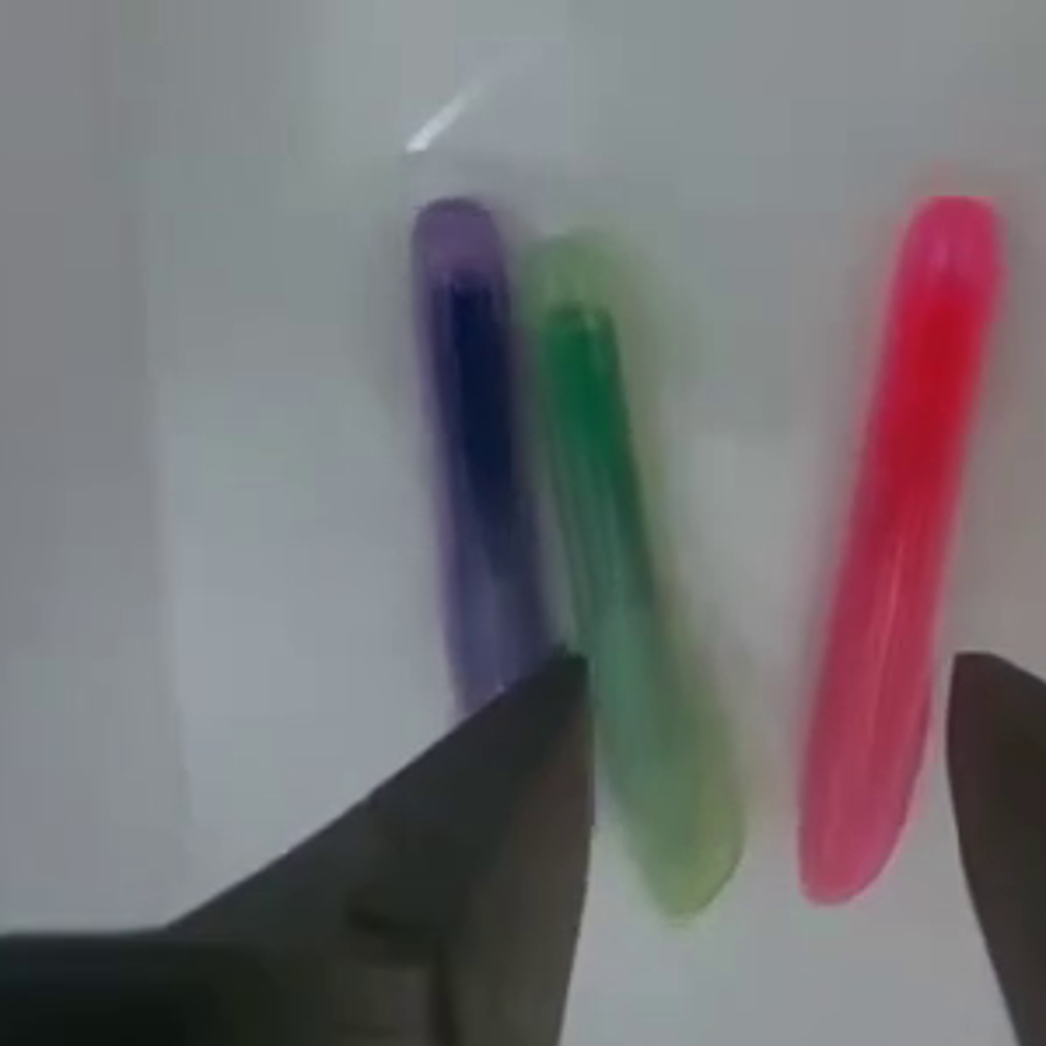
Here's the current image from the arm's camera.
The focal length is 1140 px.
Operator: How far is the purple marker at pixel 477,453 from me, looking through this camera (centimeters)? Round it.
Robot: 13 centimeters
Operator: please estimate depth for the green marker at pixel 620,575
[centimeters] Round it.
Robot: 13 centimeters
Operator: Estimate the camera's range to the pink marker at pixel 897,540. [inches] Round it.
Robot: 5 inches
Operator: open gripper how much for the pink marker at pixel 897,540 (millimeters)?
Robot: 12 millimeters
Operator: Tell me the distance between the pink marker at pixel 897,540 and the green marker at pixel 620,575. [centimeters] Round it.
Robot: 3 centimeters
